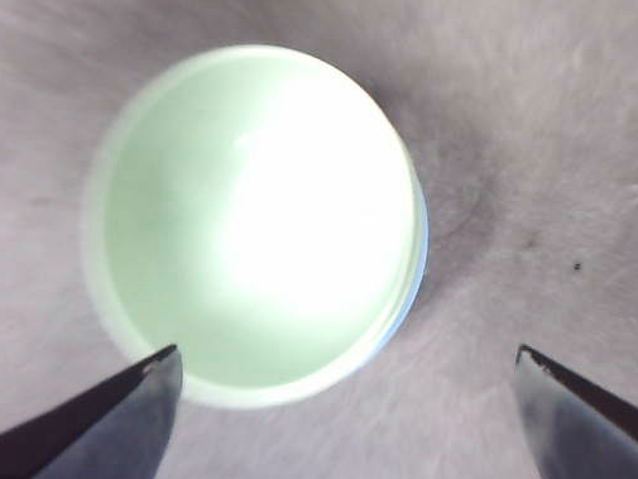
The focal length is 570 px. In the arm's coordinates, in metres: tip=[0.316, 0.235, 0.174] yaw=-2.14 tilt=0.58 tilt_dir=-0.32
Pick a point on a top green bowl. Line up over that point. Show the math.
Top green bowl: at (257, 219)
Spot straight below the gripper: (396, 360)
Offset right in the image ≈ -0.069 m
Offset up in the image ≈ 0.071 m
Image right, in the arm's axes = (cos(yaw), sin(yaw)) = (cos(-2.14), sin(-2.14)) = (-0.539, -0.842)
Image up, in the arm's axes = (-sin(yaw), cos(yaw)) = (0.842, -0.539)
Move = offset right * image right + offset up * image up = -0.069 * (-0.539, -0.842) + 0.071 * (0.842, -0.539) = (0.097, 0.020) m
New position = tip + move = (0.316, 0.235) + (0.097, 0.020) = (0.413, 0.255) m
Length of the move = sqrt(0.097^2 + 0.020^2) = 0.099 m
Lined up already (within 0.02 m)? 0.099 >= 0.02, so no
